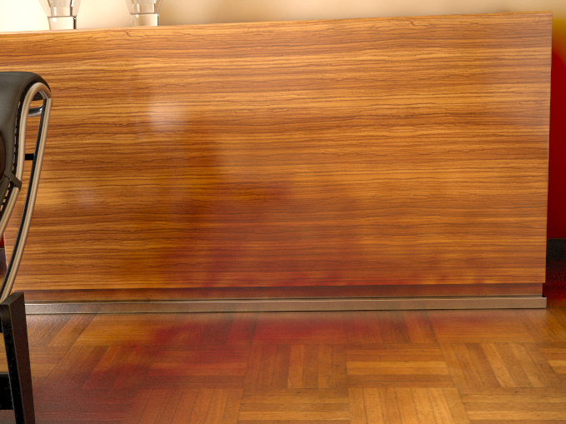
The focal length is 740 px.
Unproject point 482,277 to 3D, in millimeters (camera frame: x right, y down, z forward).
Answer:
(606, 199, 2273)

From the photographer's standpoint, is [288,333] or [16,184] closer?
[16,184]

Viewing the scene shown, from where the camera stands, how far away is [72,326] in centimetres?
228

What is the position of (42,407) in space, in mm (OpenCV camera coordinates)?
(-578, 468, 1799)

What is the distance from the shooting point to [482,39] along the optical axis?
6.89 feet

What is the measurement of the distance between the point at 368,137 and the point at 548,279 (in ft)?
2.86

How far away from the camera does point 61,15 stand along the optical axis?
2256 millimetres

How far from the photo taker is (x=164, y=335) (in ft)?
7.20

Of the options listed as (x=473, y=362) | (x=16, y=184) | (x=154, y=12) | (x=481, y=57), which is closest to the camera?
(x=16, y=184)

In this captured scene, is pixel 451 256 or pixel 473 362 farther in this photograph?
pixel 451 256

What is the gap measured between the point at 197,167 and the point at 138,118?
23cm

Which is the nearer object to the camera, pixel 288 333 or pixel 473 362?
pixel 473 362

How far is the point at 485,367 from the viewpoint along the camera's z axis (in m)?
1.93

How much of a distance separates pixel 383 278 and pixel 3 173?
119cm

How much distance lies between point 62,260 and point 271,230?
2.20 ft

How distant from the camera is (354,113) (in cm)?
217

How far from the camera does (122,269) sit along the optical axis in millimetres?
2325

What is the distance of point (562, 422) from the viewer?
1664mm

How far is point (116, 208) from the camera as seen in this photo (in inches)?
89.7

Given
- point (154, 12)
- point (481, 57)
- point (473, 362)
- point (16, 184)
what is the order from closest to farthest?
point (16, 184) → point (473, 362) → point (481, 57) → point (154, 12)

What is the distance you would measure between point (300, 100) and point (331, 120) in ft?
0.36

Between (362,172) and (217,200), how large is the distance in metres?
0.45

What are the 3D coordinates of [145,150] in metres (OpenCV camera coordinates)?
(-0.42, -0.19, 2.23)
